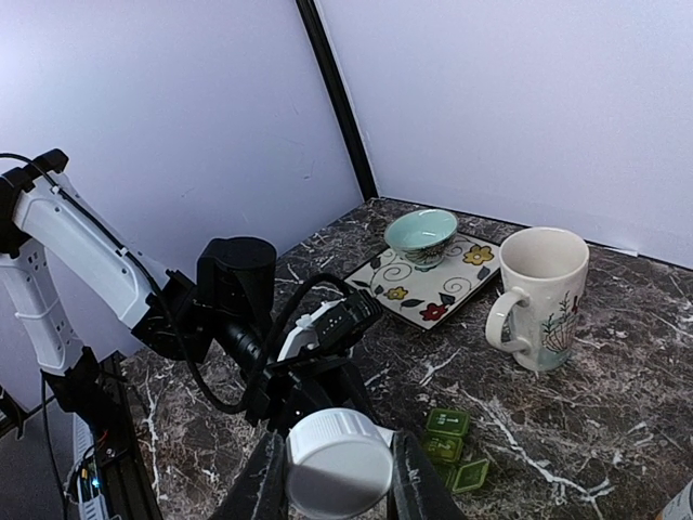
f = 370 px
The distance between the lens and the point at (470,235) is 60.0 cm.
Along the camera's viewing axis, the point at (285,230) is 87.2 cm out.
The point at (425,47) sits 59.4 cm from the camera.
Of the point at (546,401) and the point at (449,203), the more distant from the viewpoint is the point at (449,203).
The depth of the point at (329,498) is 8.1 cm.
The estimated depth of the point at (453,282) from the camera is 53.0 cm.
